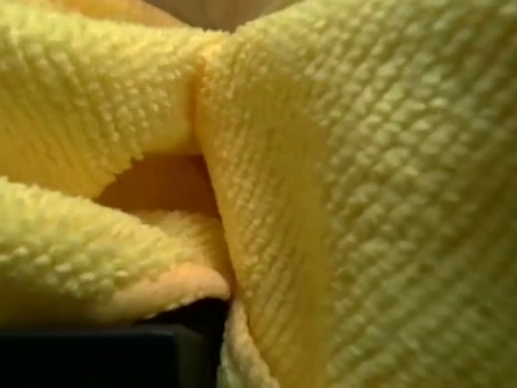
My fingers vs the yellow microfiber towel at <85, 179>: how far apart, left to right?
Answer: It's 3.9cm left.
